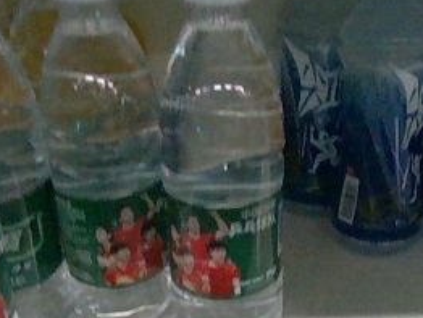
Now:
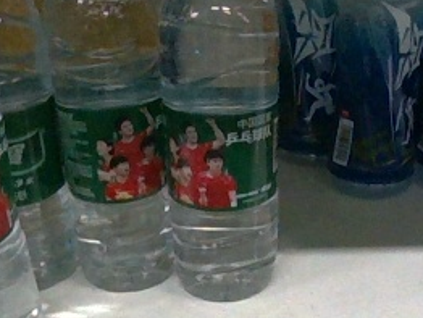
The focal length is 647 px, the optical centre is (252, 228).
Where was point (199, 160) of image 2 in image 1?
[202, 250]
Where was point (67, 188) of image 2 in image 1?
[65, 267]
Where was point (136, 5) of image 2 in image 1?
[135, 85]
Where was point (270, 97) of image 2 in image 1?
[274, 184]
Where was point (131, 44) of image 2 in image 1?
[130, 131]
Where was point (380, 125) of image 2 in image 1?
[386, 184]
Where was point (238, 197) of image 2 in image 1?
[242, 285]
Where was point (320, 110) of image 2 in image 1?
[325, 162]
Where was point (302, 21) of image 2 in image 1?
[306, 75]
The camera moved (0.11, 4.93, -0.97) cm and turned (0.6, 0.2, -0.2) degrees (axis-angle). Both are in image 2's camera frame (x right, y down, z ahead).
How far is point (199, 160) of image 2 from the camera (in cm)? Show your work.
Same point in image 1: (202, 250)
Lens distortion: small
Without the rotation = (202, 250) rotated by (-0.6, -0.2, 0.2) degrees = (200, 257)
Disparity in y = 257 − 160 = 97 px
Pixels from centre = 257 − 228 = 29 px
Depth = (focal length × move down − pixels from centre × move ahead) / disparity = (647 × 4.93 − 29 × (-0.97)) / 97 = (3189.71 − (-28.13)) / 97 = 3217.84 / 97 = 33.2 cm
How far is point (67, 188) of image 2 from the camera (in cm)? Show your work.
Same point in image 1: (65, 267)
Lens distortion: small
Without the rotation = (65, 267) rotated by (-0.6, -0.2, 0.2) degrees = (62, 273)
Disparity in y = 273 − 188 = 85 px
Pixels from centre = 273 − 228 = 45 px
Depth = (focal length × move down − pixels from centre × move ahead) / disparity = (647 × 4.93 − 45 × (-0.97)) / 85 = (3189.71 − (-43.65)) / 85 = 3233.36 / 85 = 38.0 cm
